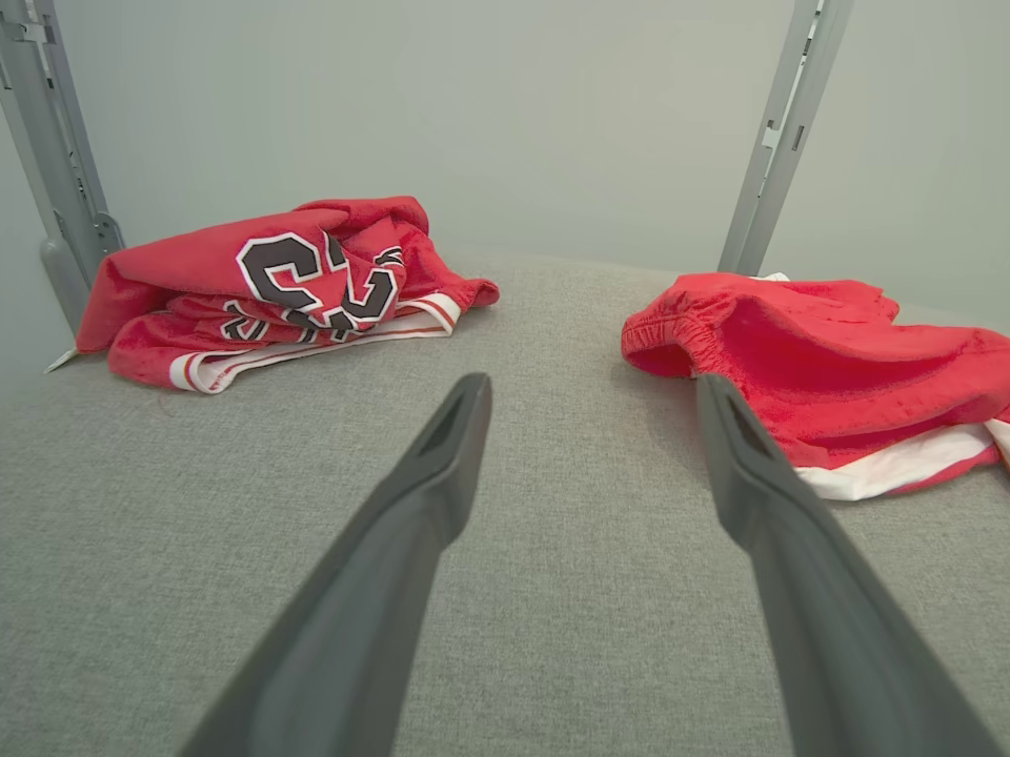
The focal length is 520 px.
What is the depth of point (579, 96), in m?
0.725
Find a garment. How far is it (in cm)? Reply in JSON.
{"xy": [243, 295], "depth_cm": 27.7}
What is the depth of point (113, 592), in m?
0.191
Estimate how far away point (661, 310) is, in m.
0.300
